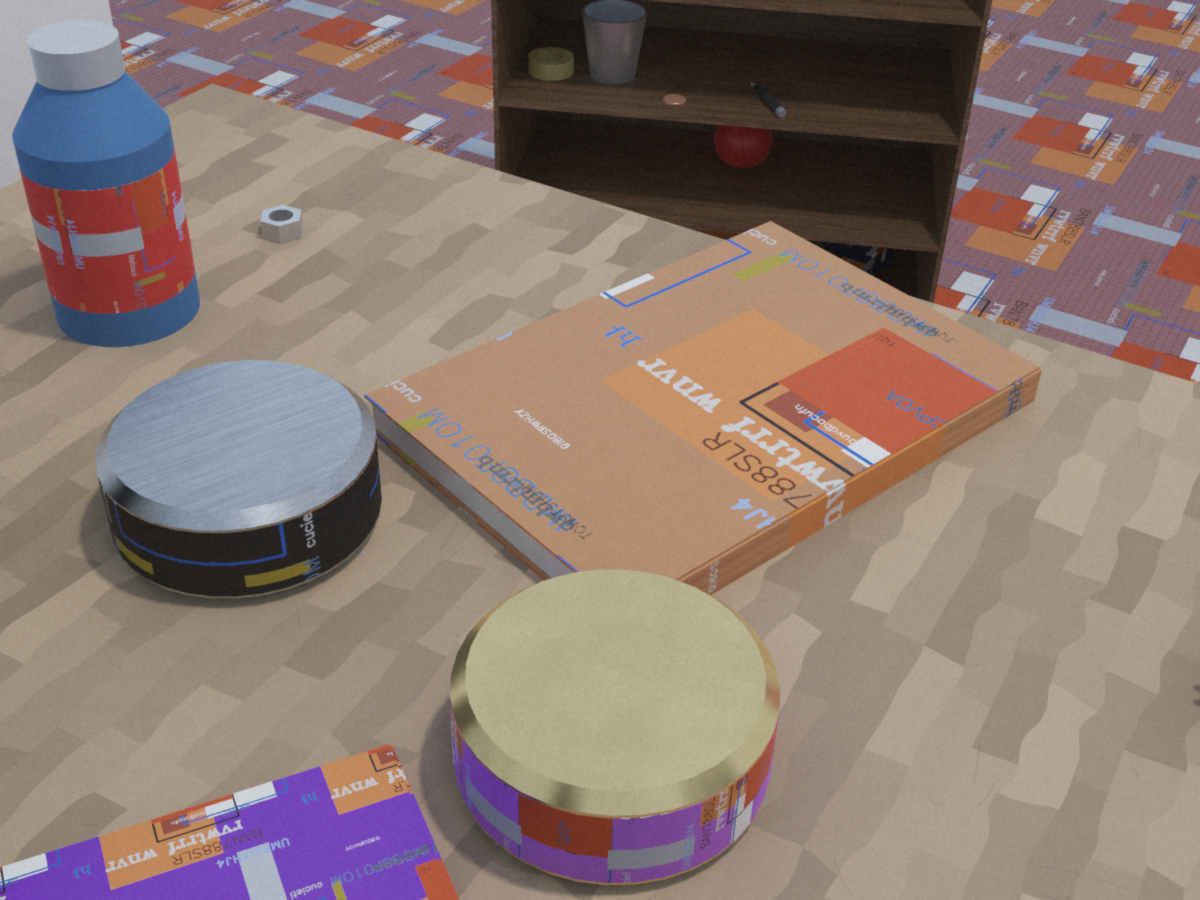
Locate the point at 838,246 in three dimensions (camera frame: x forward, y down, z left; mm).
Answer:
(1860, -261, -306)

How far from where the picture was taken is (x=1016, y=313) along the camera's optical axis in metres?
2.077

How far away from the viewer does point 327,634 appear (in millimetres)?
428

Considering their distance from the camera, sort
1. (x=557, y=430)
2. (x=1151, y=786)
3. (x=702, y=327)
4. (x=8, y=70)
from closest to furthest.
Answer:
(x=1151, y=786) → (x=557, y=430) → (x=702, y=327) → (x=8, y=70)

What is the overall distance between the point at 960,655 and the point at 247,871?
210 mm

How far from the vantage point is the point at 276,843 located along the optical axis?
0.358 m

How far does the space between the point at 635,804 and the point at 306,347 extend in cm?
26.7

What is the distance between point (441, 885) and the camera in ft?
1.146

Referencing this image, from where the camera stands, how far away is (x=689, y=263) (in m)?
0.573

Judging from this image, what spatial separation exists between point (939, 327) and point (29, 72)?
1.562 ft

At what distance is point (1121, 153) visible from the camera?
2.493 m

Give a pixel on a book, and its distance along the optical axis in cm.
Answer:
(700, 412), 49.5 cm

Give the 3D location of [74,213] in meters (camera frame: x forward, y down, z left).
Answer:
(0.509, -0.083, 0.185)

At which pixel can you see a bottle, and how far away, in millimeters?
[103, 192], 505 millimeters

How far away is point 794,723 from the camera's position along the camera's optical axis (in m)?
0.405

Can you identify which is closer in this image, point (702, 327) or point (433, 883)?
point (433, 883)

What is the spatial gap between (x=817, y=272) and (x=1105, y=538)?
161mm

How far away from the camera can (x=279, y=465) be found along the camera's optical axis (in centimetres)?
43.4

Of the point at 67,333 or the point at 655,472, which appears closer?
the point at 655,472
